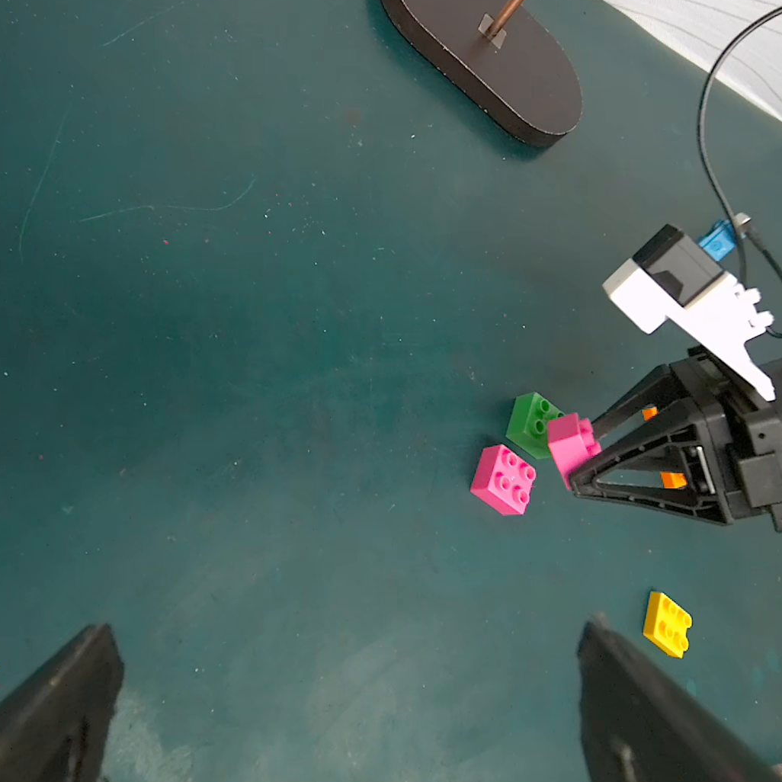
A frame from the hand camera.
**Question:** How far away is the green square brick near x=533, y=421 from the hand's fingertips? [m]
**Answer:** 0.284m

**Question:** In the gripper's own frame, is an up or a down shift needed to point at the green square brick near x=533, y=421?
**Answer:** down

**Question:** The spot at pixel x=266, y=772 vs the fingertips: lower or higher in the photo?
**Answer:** lower

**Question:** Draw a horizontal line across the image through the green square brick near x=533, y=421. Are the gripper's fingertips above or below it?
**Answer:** below

